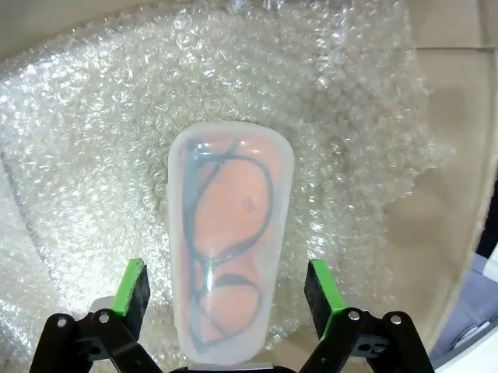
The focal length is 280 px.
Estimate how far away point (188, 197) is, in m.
0.135
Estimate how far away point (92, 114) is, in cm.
12.9
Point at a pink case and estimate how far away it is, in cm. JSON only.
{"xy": [227, 234], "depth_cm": 14.5}
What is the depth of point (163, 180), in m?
0.148
